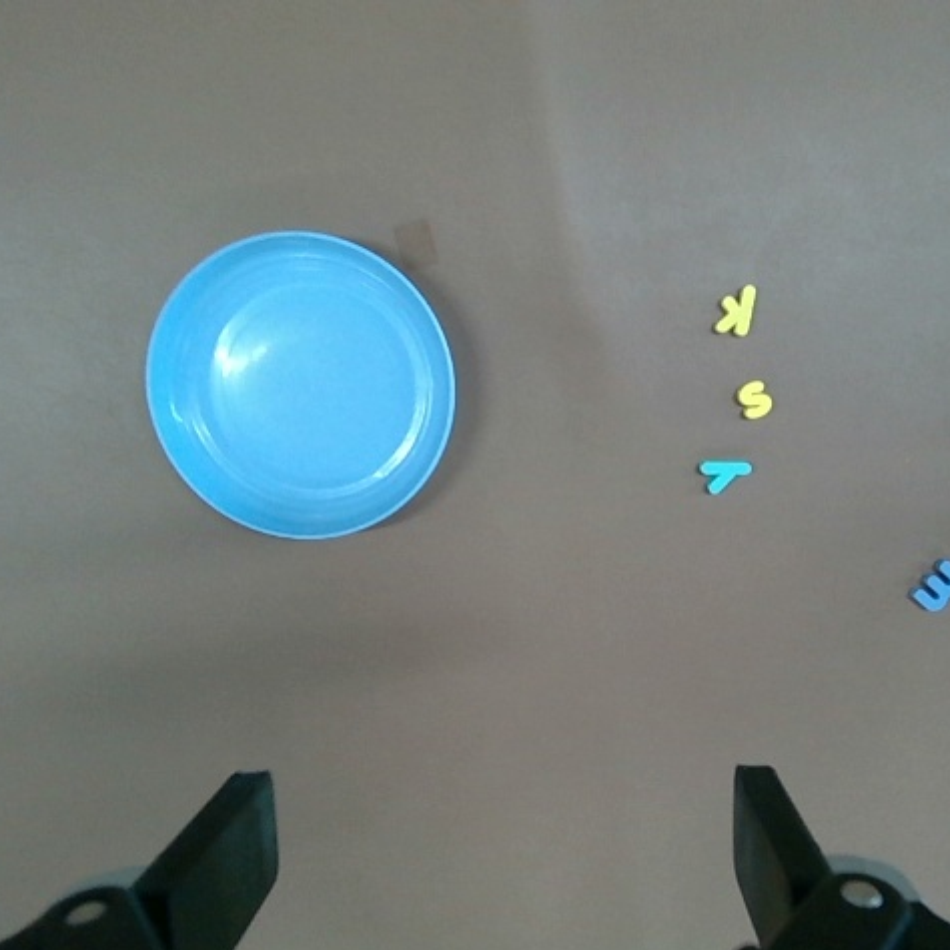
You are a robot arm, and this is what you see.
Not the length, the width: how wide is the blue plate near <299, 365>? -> approx. 19.7 centimetres
